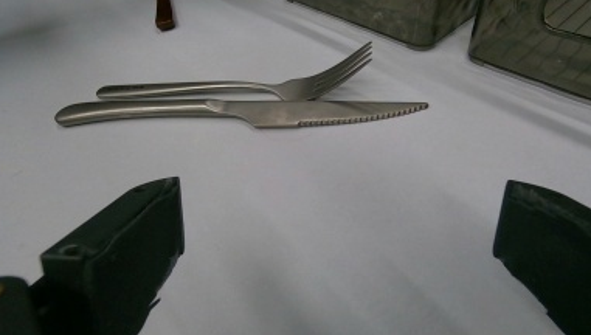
### Estimate depth: the fork at pixel (x=231, y=89).
21.6cm

### Estimate depth: the point at (x=430, y=261).
12.9cm

### Estimate depth: the knife at pixel (x=239, y=112).
19.8cm

### Estimate depth: the point at (x=329, y=138).
17.9cm

